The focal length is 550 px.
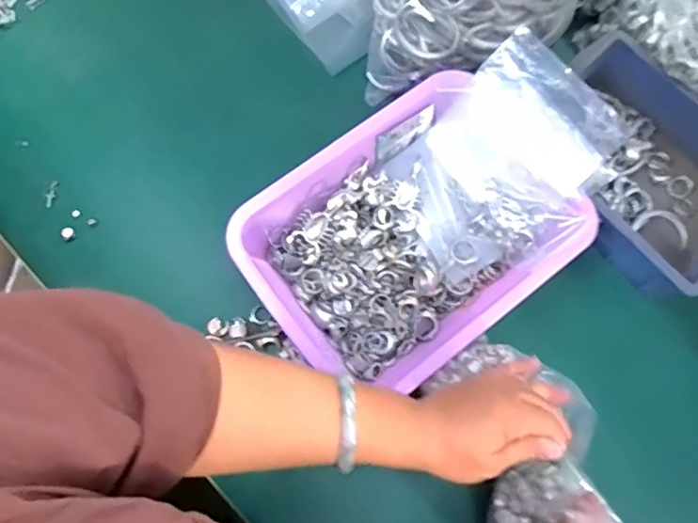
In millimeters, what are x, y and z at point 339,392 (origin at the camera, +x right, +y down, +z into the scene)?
(-7, 87, 367)

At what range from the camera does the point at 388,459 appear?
1.256 ft

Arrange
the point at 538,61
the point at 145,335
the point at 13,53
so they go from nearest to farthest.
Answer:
the point at 145,335
the point at 538,61
the point at 13,53

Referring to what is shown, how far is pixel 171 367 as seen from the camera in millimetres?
291

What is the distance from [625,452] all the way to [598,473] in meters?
0.046

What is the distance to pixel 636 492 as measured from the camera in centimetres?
70.6

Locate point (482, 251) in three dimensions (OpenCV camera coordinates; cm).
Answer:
(13.3, -1.0, 55.2)

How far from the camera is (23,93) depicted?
613 millimetres

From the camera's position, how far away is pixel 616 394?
2.440ft

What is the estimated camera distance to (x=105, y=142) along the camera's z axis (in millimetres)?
621

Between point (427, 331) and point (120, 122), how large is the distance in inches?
16.51

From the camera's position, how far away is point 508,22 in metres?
0.540

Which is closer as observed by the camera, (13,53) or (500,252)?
(500,252)

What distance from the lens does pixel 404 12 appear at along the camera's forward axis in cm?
56.9

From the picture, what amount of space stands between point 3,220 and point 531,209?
0.532 meters

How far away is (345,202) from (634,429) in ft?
1.633

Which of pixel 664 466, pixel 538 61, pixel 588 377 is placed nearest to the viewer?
pixel 538 61

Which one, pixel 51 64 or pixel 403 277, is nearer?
pixel 403 277

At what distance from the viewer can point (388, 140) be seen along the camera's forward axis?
0.559 metres

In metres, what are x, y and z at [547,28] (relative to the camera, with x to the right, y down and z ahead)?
(0.202, -0.237, 0.564)

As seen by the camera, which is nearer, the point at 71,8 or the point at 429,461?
the point at 429,461

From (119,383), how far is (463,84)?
0.427m

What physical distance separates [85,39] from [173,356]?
1.698 ft
